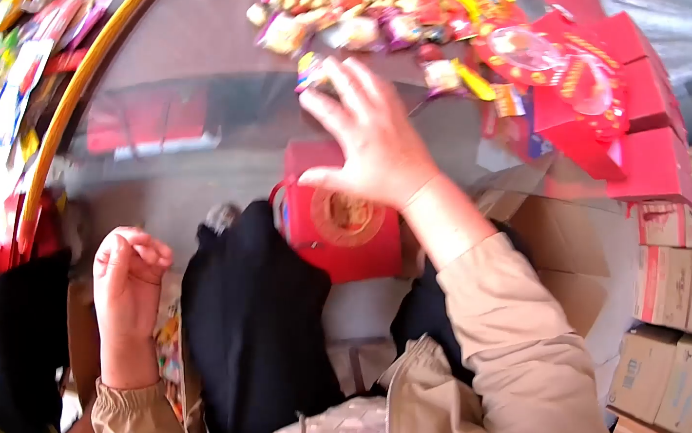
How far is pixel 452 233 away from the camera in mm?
279

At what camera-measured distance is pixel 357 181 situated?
313 millimetres

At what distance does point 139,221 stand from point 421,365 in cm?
76.1

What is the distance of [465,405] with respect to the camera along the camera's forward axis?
25.6cm

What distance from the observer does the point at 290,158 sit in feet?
1.753

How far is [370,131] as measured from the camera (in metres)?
0.291

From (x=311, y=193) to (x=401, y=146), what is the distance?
10.06 inches

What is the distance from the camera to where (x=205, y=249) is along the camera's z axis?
0.298 metres

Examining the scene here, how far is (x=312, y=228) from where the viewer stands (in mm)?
513

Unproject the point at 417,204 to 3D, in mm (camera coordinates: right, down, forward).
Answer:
(73, -14, 301)

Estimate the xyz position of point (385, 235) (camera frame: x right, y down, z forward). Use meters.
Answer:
(0.074, 0.034, 0.553)

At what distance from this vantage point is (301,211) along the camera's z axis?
511 mm

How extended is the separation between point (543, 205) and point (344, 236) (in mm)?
632

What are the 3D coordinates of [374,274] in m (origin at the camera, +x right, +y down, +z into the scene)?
(0.053, 0.107, 0.553)

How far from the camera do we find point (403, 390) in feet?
0.930

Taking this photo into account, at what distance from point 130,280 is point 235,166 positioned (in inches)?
22.40
